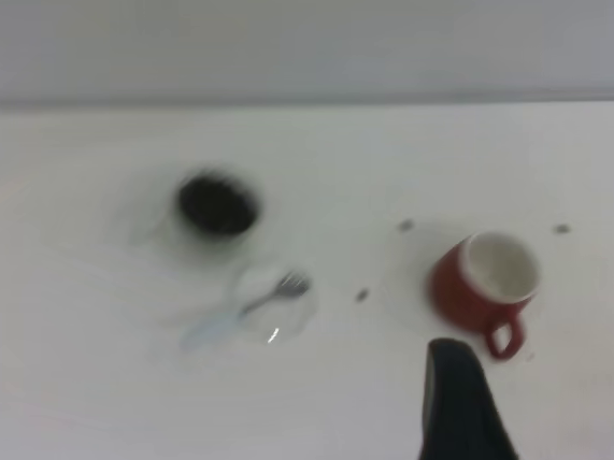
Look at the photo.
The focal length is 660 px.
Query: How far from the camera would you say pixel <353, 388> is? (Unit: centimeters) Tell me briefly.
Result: The estimated depth of pixel <353, 388> from the camera is 62.2 cm.
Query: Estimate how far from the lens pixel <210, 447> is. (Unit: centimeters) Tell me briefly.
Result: The distance from the camera to pixel <210, 447> is 57.3 cm.
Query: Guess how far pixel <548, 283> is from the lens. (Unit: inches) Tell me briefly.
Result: Seen from the camera, pixel <548, 283> lies at a depth of 28.5 in.
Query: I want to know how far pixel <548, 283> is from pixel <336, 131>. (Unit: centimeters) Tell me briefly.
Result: The direct distance between pixel <548, 283> and pixel <336, 131> works out to 29.4 cm.
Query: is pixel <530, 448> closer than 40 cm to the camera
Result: No.
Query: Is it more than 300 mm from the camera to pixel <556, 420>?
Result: Yes.
